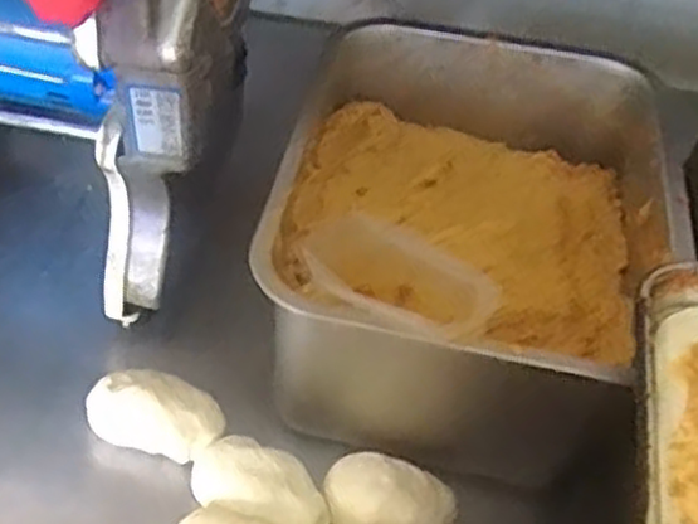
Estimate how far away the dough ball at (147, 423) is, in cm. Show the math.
Edges: (88, 393), (225, 433)
Actual size ≈ 9.9 cm
Size in the image = √((225 − 88)² + (433 − 393)²) = 143 px
Focal length ≈ 930 px
Depth = focal length × actual size / size in the image = 930 × 9.9 / 143 = 64.4 cm
